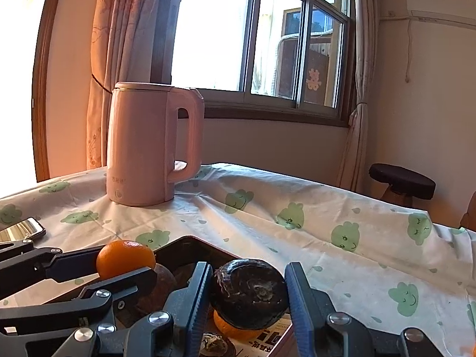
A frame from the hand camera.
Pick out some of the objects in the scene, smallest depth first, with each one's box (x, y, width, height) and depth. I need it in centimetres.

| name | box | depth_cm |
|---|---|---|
| orange fruit | [96, 240, 60, 40] | 14.4 |
| orange fruit | [213, 310, 49, 33] | 19.0 |
| pink electric kettle | [106, 82, 98, 124] | 41.4 |
| black round stool | [369, 163, 67, 45] | 167.8 |

